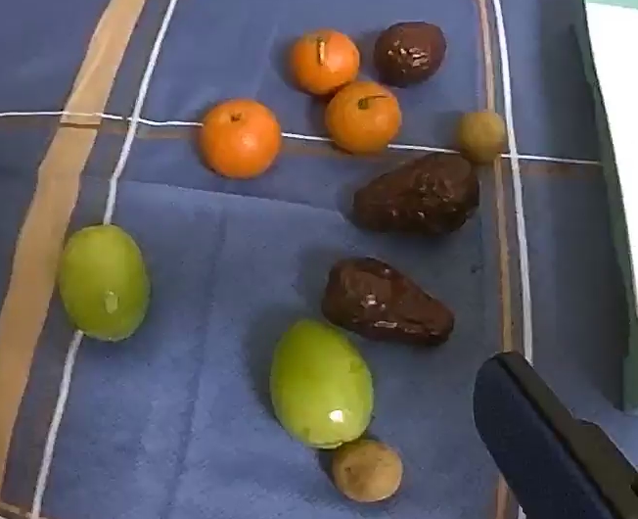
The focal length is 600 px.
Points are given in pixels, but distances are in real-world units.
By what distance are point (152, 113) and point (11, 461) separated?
197 millimetres

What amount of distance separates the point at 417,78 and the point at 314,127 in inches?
2.38

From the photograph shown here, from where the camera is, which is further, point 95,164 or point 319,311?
point 95,164

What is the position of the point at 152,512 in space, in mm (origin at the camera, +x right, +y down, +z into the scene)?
(-65, 108, 230)

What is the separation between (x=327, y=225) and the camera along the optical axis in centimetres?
28.2

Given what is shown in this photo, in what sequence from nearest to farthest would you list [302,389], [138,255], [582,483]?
[582,483] → [302,389] → [138,255]

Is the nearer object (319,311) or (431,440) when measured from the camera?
(431,440)

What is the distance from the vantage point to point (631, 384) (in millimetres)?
232

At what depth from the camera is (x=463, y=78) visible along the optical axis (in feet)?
1.03

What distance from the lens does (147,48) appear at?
0.33 metres

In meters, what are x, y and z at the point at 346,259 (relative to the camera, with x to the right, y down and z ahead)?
(0.012, 0.000, 0.251)

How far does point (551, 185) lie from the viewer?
11.31 inches

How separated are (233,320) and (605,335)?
0.17 metres

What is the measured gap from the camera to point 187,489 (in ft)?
0.77

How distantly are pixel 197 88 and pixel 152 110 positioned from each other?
2.8 centimetres

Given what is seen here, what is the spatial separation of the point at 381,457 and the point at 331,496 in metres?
0.03

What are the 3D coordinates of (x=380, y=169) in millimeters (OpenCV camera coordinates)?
(31, -43, 293)

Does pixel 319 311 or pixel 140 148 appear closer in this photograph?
pixel 319 311

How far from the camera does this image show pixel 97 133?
1.015ft

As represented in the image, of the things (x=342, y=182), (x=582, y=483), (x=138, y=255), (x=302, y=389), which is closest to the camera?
(x=582, y=483)

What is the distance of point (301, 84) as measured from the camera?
1.000 feet

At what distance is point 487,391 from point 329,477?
14.4 centimetres

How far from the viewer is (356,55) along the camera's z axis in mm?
300
